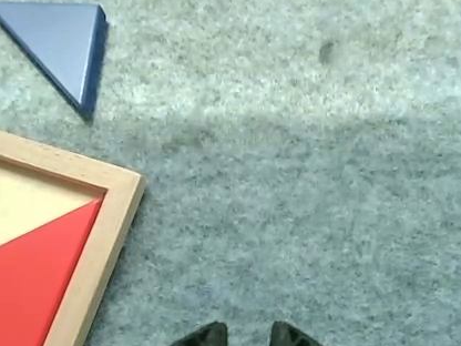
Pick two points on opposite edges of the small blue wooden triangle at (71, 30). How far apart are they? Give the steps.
True size ≈ 3.4 cm
Edge pixels: (35, 63), (100, 5)
Size in the image = √((100 − 35)² + (63 − 5)²) = 87 px
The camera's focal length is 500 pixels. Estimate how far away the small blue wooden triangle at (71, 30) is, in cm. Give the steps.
Depth = focal length × true size ÷ size in the image = 500 × 3.4 ÷ 87 = 19.5 cm
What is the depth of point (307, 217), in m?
0.183
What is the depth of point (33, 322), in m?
0.167
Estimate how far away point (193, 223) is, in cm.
18.4
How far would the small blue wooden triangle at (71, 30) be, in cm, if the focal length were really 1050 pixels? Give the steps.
Depth = focal length × true size ÷ size in the image = 1050 × 3.4 ÷ 87 = 41.0 cm
